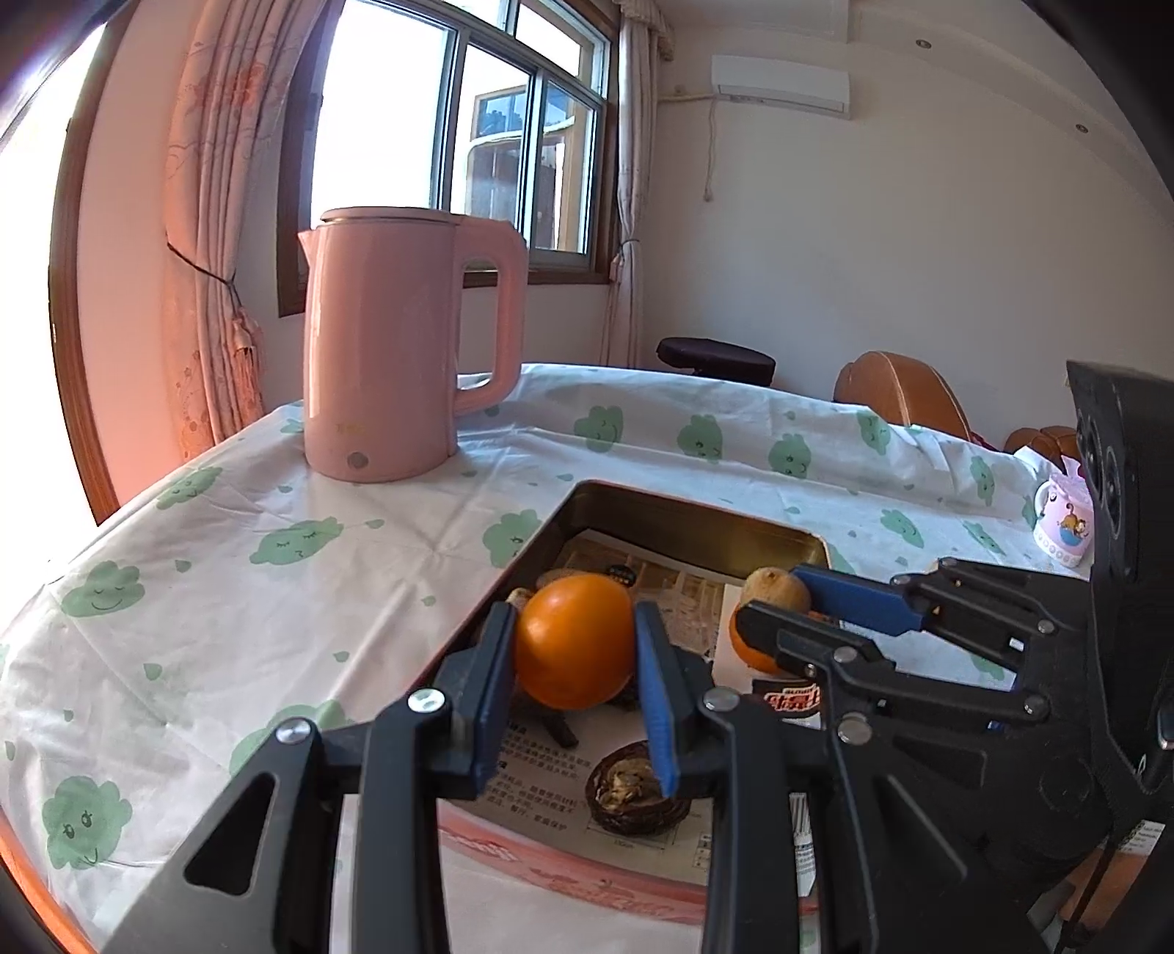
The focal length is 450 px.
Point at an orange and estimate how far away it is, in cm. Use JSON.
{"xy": [577, 627], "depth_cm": 10.6}
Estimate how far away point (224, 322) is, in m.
0.592
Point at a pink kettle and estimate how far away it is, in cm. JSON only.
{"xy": [385, 398], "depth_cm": 31.3}
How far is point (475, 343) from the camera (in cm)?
146.4
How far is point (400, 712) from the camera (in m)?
0.072
